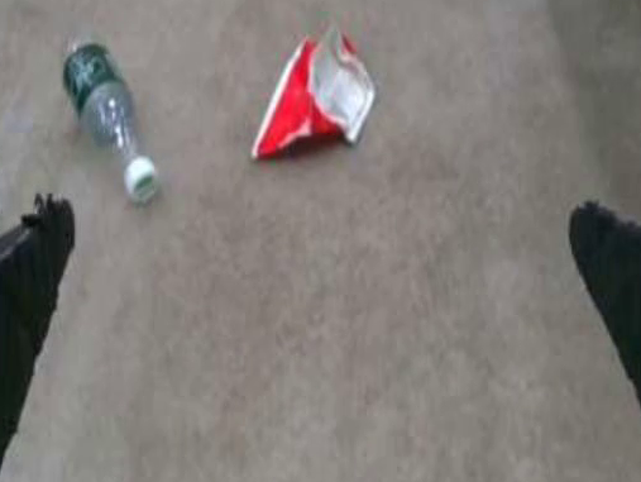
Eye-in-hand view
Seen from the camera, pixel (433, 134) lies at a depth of 64 cm.
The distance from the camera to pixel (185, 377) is 49 cm.
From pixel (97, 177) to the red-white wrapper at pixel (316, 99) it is 23 cm.
